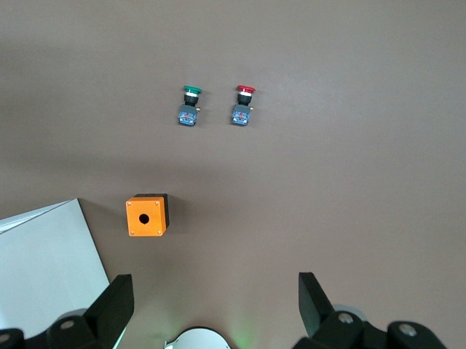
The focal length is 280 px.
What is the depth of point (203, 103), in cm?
60.2
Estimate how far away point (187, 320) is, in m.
0.70
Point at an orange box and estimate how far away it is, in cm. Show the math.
Position in the image: (146, 209)
Edge pixels: (146, 194), (148, 236)
Span in pixels = sqrt((148 - 146)^2 + (236 - 194)^2) = 42 px
True span: about 8.8 cm
Distance from the camera = focal length * true span / span in pixels = 280 * 8.8 / 42 = 58.7 cm
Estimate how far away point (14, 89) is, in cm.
60.5
